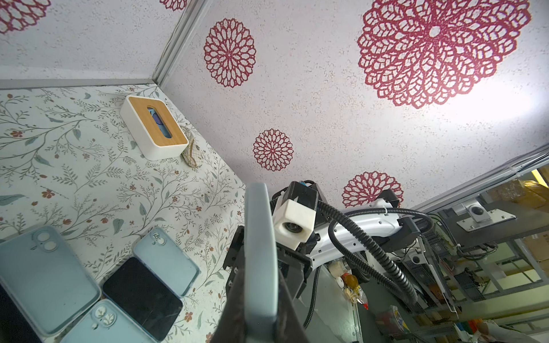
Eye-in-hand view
1. Could you check which is nearer to the camera, the point at (x=354, y=282) or the point at (x=158, y=49)?
point at (x=158, y=49)
2. Could you check which is nearer to the camera, the point at (x=236, y=104) or the point at (x=190, y=261)?
point at (x=190, y=261)
3. Could you check which is nearer to the camera, the point at (x=271, y=98) or the point at (x=69, y=243)?
point at (x=69, y=243)
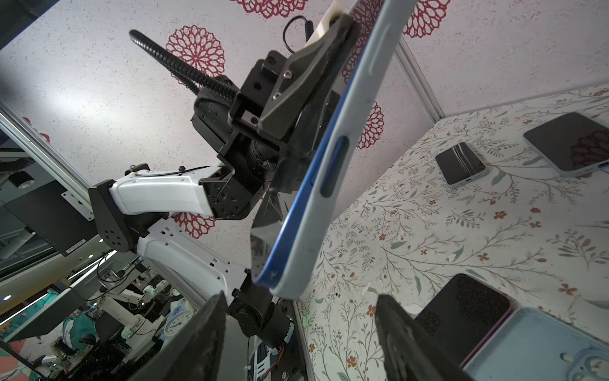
4. Could you check which is nearer to the camera, the point at (x=292, y=352) or the point at (x=236, y=152)?
point at (x=236, y=152)
5. Could you check which is nearer to the camera, the point at (x=210, y=284) or the point at (x=269, y=117)?
point at (x=269, y=117)
6. Could you check which is nearer to the camera, the point at (x=552, y=343) or the point at (x=524, y=221)?
point at (x=552, y=343)
